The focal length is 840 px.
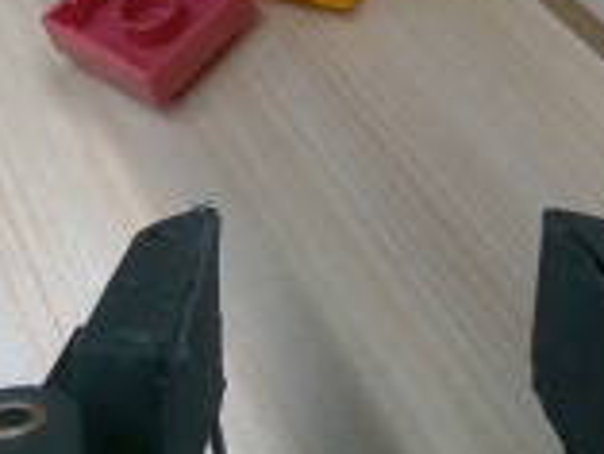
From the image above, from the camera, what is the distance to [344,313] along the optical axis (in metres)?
0.145

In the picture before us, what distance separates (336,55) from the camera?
17.6 centimetres

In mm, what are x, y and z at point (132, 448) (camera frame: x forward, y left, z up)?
(71, 14, -19)

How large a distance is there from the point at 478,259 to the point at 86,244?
2.87 inches

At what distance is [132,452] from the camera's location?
0.071m

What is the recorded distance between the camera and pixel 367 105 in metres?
0.168

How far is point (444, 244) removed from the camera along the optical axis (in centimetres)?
15.0

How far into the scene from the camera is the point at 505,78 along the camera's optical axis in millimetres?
168

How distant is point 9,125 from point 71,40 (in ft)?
0.075

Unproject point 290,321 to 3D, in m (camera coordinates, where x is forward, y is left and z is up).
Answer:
(0.145, 0.002, -0.016)

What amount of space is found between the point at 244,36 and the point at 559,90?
0.068 meters

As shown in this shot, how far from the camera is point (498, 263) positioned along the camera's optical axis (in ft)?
0.481

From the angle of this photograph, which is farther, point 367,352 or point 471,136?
point 471,136

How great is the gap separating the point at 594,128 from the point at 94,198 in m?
0.097

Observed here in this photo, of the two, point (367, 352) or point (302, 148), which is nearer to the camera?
point (367, 352)

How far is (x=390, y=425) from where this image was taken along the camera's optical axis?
13.4 cm

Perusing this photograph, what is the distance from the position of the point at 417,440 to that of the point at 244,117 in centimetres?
7.4

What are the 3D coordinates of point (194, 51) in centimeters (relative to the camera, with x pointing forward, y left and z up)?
(16.9, 2.2, 3.5)

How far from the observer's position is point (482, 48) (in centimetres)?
17.3

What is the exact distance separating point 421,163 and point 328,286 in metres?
0.031

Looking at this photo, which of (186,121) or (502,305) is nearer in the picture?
(502,305)
